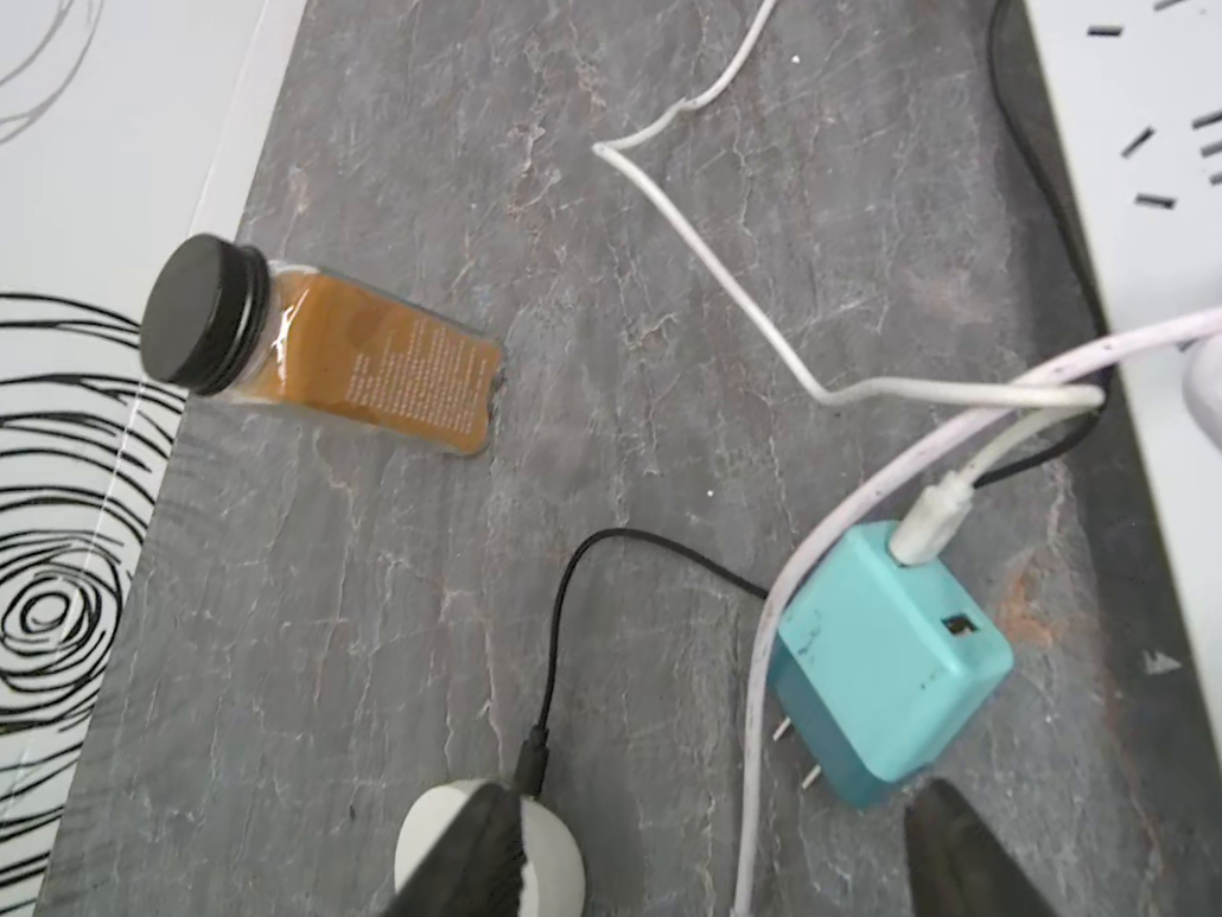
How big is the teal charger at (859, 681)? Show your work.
Physical span ≈ 4.9 cm
Opposite edges: (807, 742), (952, 575)
Span in the image = √((952 - 807)² + (742 - 575)²) = 221 px
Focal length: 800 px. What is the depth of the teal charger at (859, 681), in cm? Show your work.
Distance from the camera = focal length × physical span / span in the image = 800 × 4.9 / 221 = 17.7 cm
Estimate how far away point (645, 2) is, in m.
0.314
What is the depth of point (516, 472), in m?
0.287
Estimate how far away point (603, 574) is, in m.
0.256
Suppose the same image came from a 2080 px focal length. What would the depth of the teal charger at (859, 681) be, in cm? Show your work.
Distance from the camera = focal length × physical span / span in the image = 2080 × 4.9 / 221 = 46.1 cm
